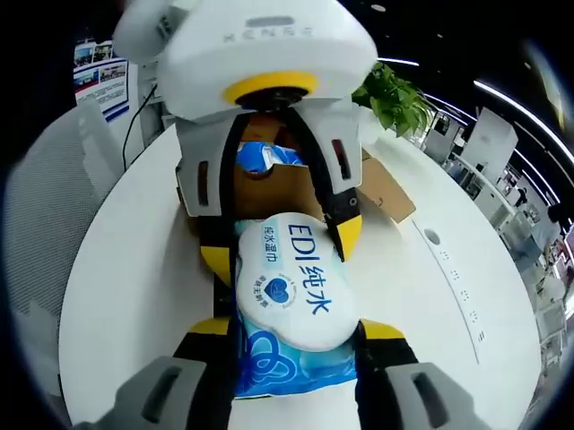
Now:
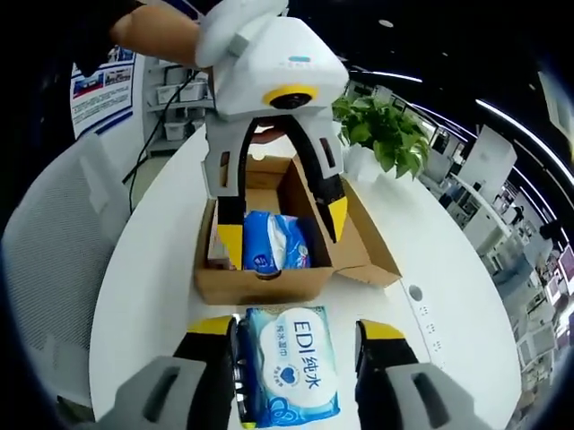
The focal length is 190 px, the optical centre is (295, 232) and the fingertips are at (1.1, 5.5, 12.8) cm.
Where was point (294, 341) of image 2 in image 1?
[288, 245]
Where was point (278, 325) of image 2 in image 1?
[267, 226]
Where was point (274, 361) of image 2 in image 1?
[257, 268]
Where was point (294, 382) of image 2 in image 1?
[288, 302]
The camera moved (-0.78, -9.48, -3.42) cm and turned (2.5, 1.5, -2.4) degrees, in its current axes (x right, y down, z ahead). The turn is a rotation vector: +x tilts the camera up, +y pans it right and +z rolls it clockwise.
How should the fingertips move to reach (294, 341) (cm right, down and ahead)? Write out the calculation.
Same point in image 1: (288, 245)
Lens distortion: too large to triangulate
Estimated depth ~ 16.7 cm
Right of the camera ~ -0.1 cm
Down from the camera ~ 11.0 cm
From the fingertips = (right, down, depth) - fingertips = (-0.1, 11.0, 16.7) - (1.1, 5.5, 12.8) = (-1.2, 5.5, 3.9) cm
Between the fingers? no
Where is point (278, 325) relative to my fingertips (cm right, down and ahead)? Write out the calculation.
Same point in image 1: (267, 226)
Lens distortion: too large to triangulate
Estimated depth ~ 17.6 cm
Right of the camera ~ -1.7 cm
Down from the camera ~ 9.6 cm
From the fingertips = (right, down, depth) - fingertips = (-1.7, 9.6, 17.6) - (1.1, 5.5, 12.8) = (-2.8, 4.1, 4.8) cm
Between the fingers? no
